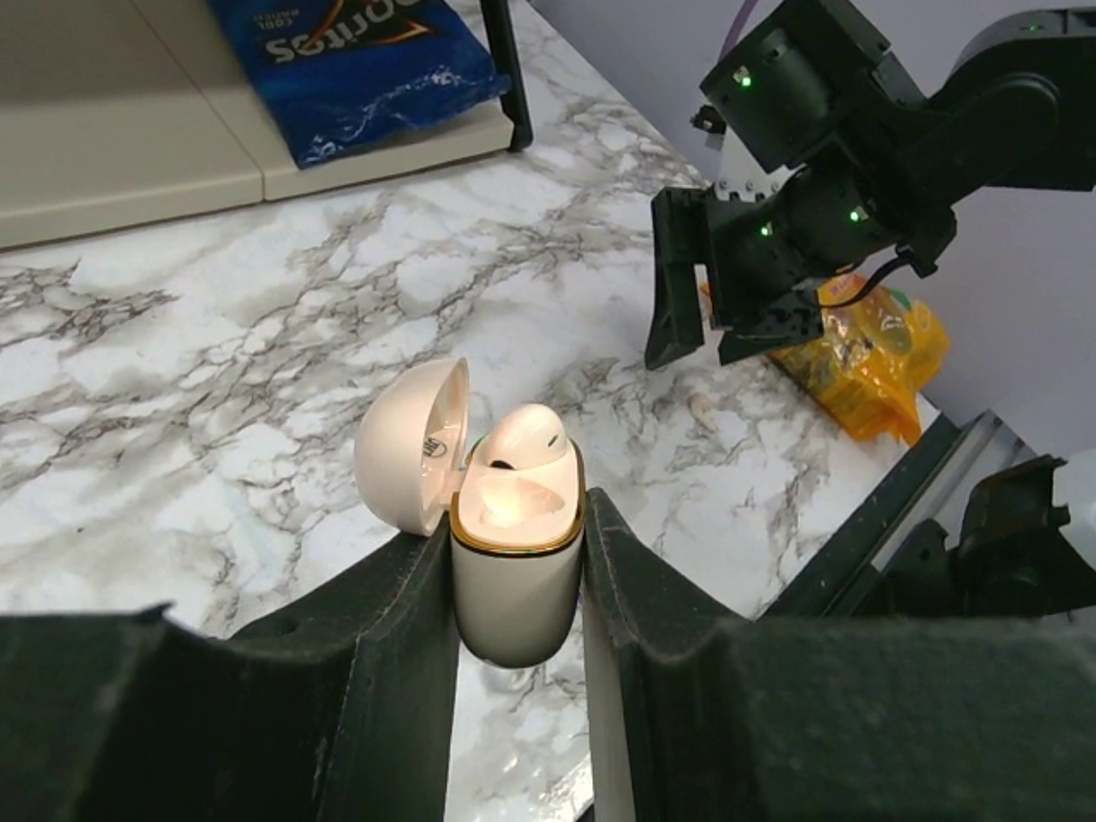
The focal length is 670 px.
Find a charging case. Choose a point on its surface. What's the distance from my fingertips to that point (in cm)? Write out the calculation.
Where the fingertips would meet: pixel (523, 503), depth ≈ 14.9 cm
Charging case: pixel (516, 521), depth ≈ 11.1 cm
Ahead = object depth - fingertip depth = 11.1 - 14.9 = -3.8 cm
Right of the fingertips ≈ 0.0 cm
Down from the fingertips ≈ -0.2 cm
Distance = √(ahead² + right² + down²) = √((-3.8)² + 0.0² + (-0.2)²) = 3.8 cm
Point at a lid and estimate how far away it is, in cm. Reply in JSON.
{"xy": [408, 446], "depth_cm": 10.5}
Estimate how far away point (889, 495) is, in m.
0.566
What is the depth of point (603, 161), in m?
0.681
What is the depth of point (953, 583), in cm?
43.5
